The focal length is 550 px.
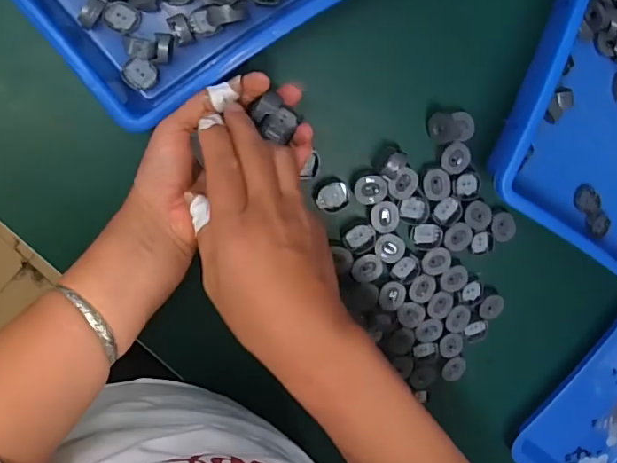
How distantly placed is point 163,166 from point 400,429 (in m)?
0.222

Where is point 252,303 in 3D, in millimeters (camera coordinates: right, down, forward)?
(-31, 39, 298)

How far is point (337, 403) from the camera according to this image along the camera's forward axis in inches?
11.76

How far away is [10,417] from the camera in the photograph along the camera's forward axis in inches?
10.60

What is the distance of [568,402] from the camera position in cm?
60.9

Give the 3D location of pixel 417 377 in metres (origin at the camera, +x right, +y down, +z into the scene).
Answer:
(0.113, 0.140, 0.533)

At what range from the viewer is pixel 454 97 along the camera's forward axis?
0.461m

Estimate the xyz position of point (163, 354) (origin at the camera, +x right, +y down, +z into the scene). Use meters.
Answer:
(-0.157, 0.134, 0.573)

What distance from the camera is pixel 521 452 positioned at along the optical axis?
22.96 inches

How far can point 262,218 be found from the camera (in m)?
0.295

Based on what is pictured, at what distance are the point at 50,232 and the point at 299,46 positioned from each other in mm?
257

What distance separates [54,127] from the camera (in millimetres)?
389

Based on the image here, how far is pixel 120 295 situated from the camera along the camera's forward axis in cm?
32.7

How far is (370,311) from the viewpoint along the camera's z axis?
1.641ft
